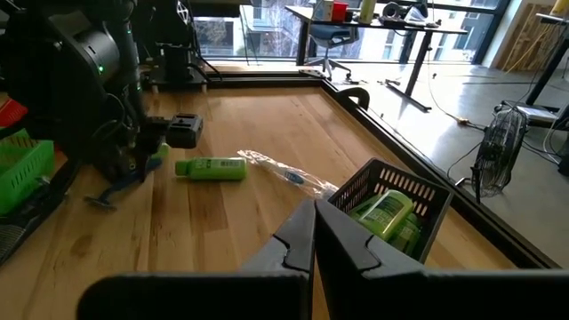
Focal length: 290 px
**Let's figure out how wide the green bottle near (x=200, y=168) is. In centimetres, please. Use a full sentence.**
The green bottle near (x=200, y=168) has a width of 3.1 centimetres.

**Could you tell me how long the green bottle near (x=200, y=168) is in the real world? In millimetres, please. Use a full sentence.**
Based on the photo, the length of the green bottle near (x=200, y=168) is estimated at 97 millimetres.

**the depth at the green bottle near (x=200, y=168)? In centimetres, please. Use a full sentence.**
Relative to the camera, the green bottle near (x=200, y=168) sits at a depth of 39.6 centimetres.

